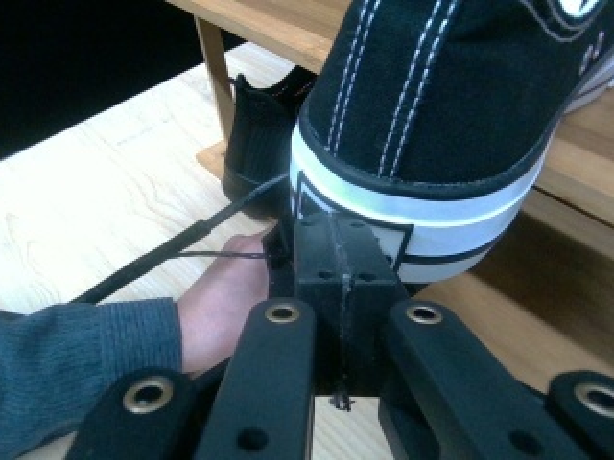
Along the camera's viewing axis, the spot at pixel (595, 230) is 38 cm out.
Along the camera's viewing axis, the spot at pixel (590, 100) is 20 cm out.
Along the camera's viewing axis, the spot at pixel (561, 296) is 34 cm out.
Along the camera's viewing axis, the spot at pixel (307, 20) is 26 cm out.
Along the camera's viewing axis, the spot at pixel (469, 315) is 33 cm out.
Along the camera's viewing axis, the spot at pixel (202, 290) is 28 cm out.
